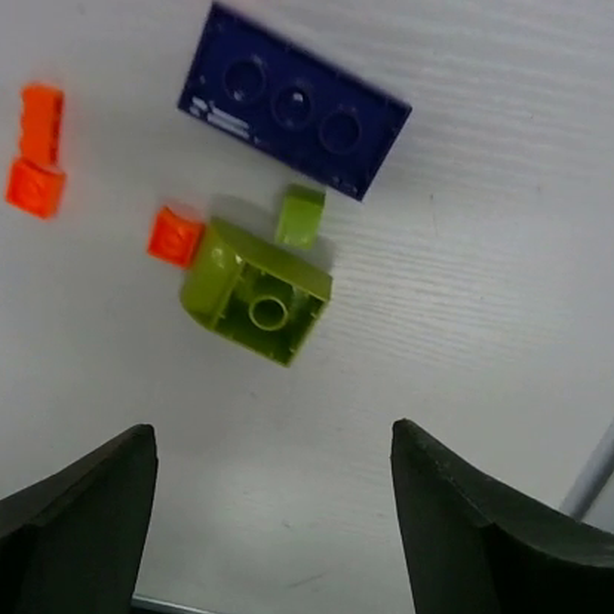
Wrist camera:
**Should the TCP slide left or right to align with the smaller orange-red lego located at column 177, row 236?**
The smaller orange-red lego located at column 177, row 236? left.

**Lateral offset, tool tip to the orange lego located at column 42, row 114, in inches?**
2.9 inches to the left.

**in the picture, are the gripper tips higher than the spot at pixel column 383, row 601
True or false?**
True.

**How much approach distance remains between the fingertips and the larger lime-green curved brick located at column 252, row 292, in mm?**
63 millimeters forward.

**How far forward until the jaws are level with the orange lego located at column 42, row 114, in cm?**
About 9.9 centimeters.

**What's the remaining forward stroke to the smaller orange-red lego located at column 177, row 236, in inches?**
The smaller orange-red lego located at column 177, row 236 is 3.2 inches ahead.

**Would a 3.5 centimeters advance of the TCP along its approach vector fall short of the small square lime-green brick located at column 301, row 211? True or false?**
true

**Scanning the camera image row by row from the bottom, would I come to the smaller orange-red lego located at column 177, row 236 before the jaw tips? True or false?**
False.

